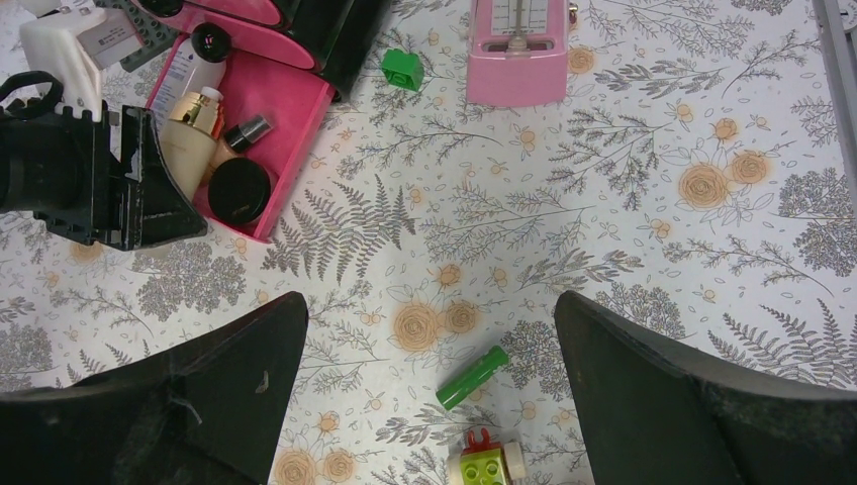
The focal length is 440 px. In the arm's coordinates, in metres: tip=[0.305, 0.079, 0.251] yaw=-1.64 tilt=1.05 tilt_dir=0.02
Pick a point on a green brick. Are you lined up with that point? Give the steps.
Green brick: pixel (402, 71)
Going straight down, the gripper lands at: (476, 313)
Offset right in the image ≈ -0.060 m
Offset up in the image ≈ 0.219 m
Image right, in the arm's axes = (cos(yaw), sin(yaw)) = (cos(-1.64), sin(-1.64)) = (-0.069, -0.998)
Image up, in the arm's axes = (-sin(yaw), cos(yaw)) = (0.998, -0.069)
Move = offset right × image right + offset up × image up = -0.060 × (-0.069, -0.998) + 0.219 × (0.998, -0.069) = (0.223, 0.045) m
New position = tip + move = (0.305, 0.079) + (0.223, 0.045) = (0.528, 0.124) m
Distance to move = √(0.223² + 0.045²) = 0.227 m
Lined up (within 0.02 m)? 0.227 ≥ 0.02, so no
